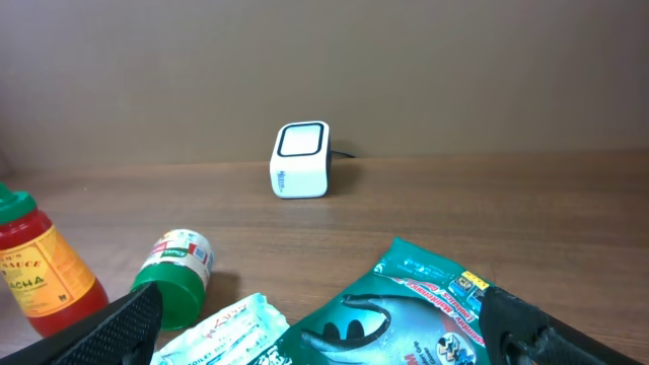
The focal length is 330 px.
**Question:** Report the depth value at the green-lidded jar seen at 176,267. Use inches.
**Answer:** Roughly 12 inches from the viewpoint.

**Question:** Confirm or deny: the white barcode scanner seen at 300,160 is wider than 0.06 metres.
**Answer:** yes

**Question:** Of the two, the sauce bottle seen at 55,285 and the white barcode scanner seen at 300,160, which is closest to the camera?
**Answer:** The sauce bottle is the nearer one.

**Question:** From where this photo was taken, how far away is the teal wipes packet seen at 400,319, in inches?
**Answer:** Roughly 10 inches.

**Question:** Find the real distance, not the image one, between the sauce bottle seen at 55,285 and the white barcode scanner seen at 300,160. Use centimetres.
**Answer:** Estimated: 32 centimetres.

